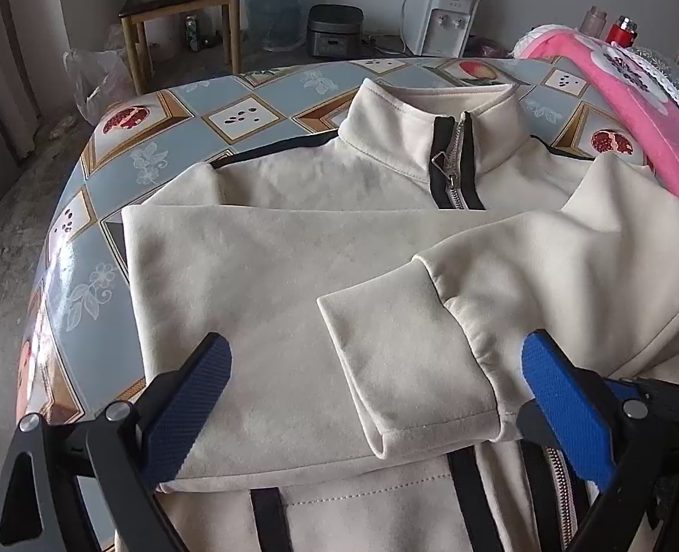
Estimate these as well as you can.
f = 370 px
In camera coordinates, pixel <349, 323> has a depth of 20.3 cm.
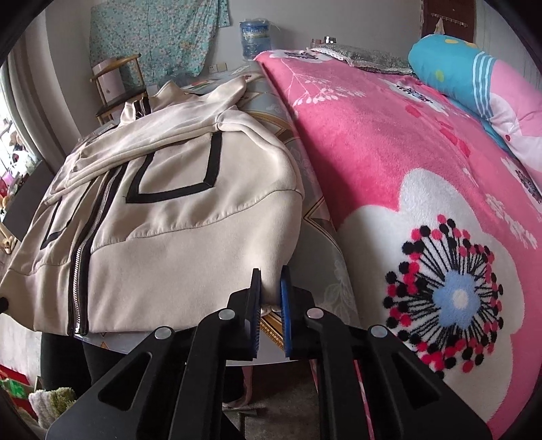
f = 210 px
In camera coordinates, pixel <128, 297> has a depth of 13.3 cm.
